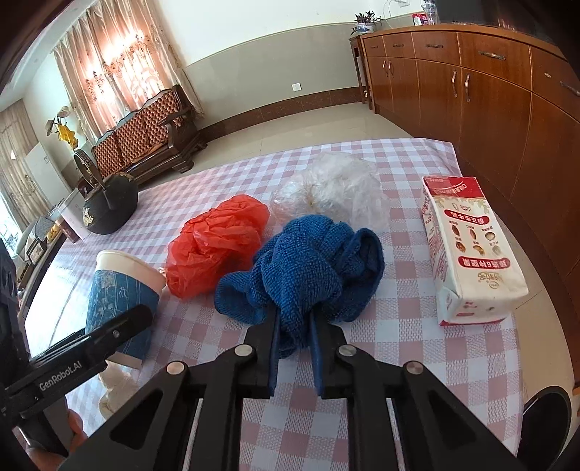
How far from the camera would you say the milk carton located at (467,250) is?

9.7 cm

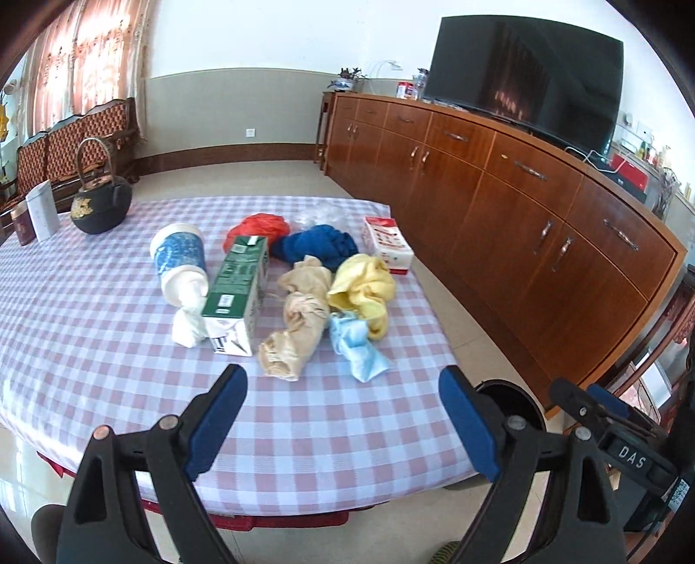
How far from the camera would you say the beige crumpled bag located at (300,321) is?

24.7 cm

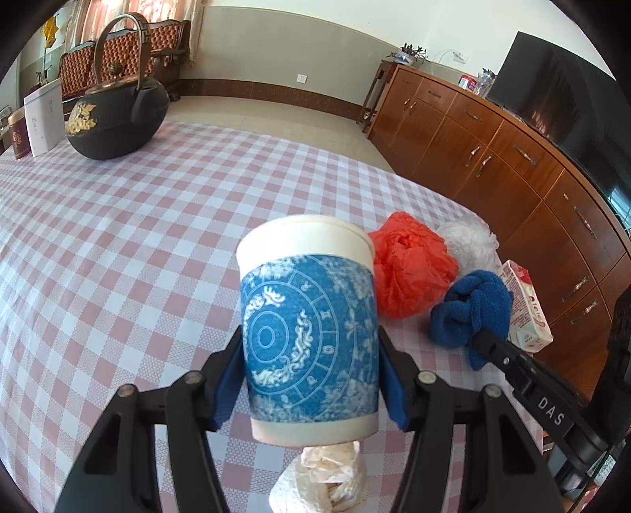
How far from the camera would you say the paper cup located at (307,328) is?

7.6 cm

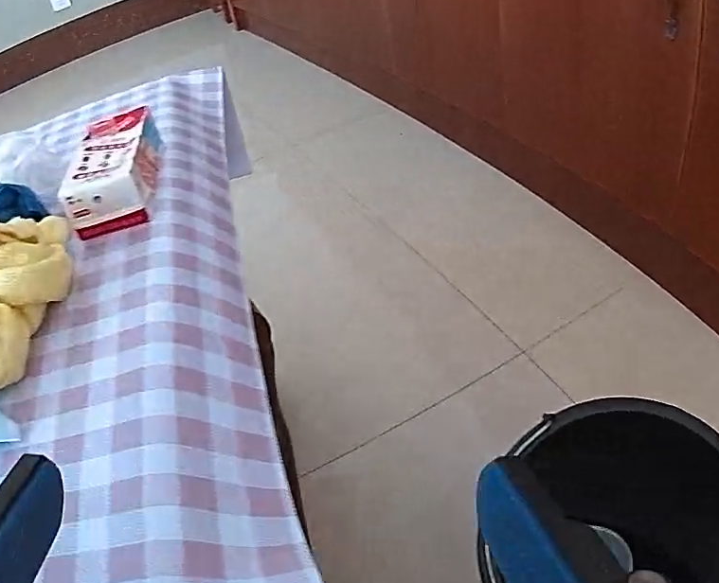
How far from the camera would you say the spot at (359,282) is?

97.1 cm

